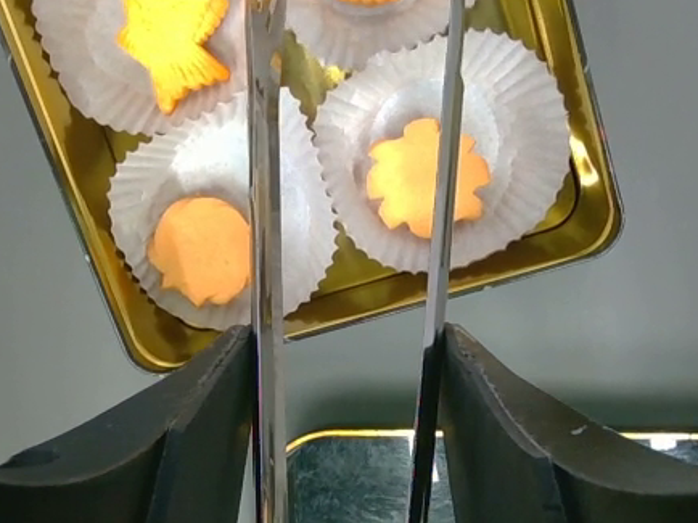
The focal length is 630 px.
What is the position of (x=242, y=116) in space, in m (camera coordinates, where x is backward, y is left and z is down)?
(-0.226, 0.039, -0.052)

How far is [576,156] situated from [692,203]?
65mm

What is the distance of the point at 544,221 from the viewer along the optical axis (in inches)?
8.81

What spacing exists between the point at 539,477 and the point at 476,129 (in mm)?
170

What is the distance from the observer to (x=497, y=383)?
0.346ft

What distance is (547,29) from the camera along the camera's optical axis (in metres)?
0.207

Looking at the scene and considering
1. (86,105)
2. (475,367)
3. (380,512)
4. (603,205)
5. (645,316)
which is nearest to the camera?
(475,367)

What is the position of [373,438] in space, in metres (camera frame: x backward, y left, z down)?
(-0.273, -0.011, 0.077)

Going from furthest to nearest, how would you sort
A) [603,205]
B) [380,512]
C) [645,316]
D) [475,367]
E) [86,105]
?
1. [380,512]
2. [645,316]
3. [86,105]
4. [603,205]
5. [475,367]

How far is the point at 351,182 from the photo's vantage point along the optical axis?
0.749 ft

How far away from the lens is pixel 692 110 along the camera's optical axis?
236mm

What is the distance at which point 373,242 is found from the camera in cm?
23.1

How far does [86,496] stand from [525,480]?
50mm

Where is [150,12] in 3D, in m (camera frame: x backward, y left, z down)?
(-0.217, 0.069, -0.087)

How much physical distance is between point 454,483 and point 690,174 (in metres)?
0.177

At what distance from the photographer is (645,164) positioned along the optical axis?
242mm

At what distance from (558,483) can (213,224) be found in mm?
190

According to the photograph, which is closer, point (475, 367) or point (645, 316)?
point (475, 367)

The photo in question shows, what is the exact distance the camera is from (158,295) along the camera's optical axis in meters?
0.240

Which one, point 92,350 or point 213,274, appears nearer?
point 213,274

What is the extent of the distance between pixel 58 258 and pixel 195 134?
3.55 inches

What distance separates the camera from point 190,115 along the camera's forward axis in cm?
22.4

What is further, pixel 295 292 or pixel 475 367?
pixel 295 292
